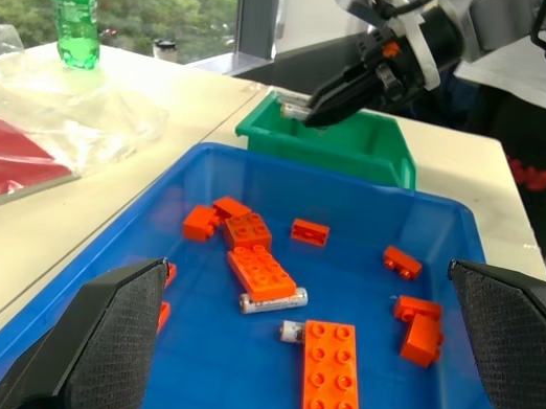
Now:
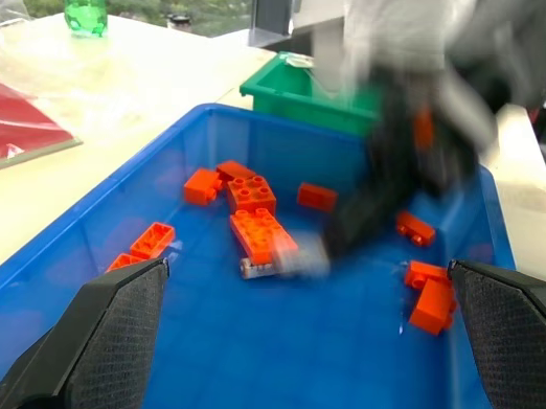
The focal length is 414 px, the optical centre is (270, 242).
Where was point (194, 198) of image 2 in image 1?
[192, 234]
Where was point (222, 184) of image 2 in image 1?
[219, 221]
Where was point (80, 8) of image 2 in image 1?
[72, 40]
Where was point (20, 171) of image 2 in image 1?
[21, 206]
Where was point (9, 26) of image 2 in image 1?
[4, 59]
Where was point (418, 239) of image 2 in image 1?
[406, 273]
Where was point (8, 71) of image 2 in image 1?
[5, 105]
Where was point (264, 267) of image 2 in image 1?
[262, 303]
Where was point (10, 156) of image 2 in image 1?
[11, 192]
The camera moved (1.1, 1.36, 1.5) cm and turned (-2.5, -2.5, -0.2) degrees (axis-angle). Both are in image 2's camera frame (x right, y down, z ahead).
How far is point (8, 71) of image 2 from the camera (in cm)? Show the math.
In image 1: (5, 105)
Lens distortion: small
Without the rotation = (5, 105) rotated by (2.5, 2.5, 0.2) degrees = (26, 88)
Parallax in x = 26 − 8 = 18 px
Pixels from centre = 26 − 270 = -244 px
Depth = (focal length × move right − pixels from centre × move ahead) / parallax = (414 × 1.1 − (-244) × 1.5) / 18 = (455.4 − (-366)) / 18 = 821.4 / 18 = 45.6 cm
